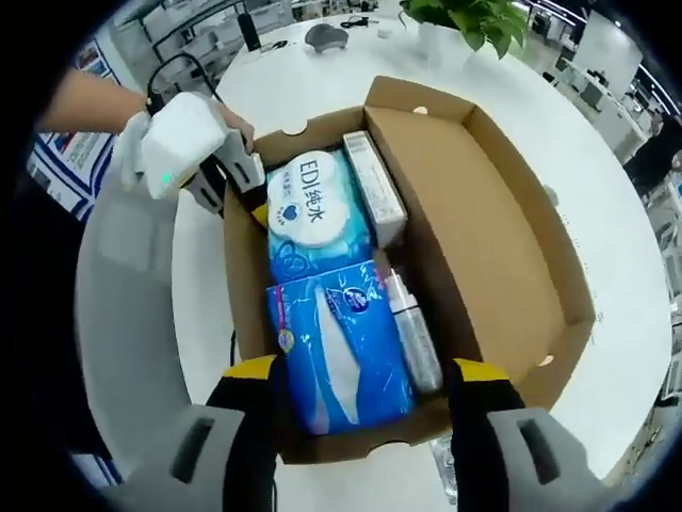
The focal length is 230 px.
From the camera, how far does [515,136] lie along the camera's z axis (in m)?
0.290

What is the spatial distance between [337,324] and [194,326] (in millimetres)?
214

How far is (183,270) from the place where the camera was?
0.832 feet

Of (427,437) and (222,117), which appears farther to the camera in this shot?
(222,117)

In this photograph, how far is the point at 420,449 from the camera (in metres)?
0.167

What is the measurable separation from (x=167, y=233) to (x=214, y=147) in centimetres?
28.2

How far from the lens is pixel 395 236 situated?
20.7cm

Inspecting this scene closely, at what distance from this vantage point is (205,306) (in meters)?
0.234

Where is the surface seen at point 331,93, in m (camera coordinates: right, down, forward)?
(-0.053, -0.326, 0.347)

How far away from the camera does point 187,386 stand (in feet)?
0.665

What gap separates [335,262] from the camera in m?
0.187

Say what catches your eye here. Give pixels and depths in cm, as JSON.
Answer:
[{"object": "wipes", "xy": [309, 213], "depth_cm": 18.8}, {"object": "blue tissue pack", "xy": [341, 347], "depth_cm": 15.6}, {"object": "box", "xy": [501, 224], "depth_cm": 17.6}]

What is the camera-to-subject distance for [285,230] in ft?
0.610

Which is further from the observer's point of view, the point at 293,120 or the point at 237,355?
the point at 293,120

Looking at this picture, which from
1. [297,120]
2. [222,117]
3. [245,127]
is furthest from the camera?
[297,120]

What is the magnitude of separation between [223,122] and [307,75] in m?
0.416

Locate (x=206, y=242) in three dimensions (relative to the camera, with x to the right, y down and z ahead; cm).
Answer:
(-21.5, -2.6, 26.2)

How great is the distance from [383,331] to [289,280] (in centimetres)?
9.0
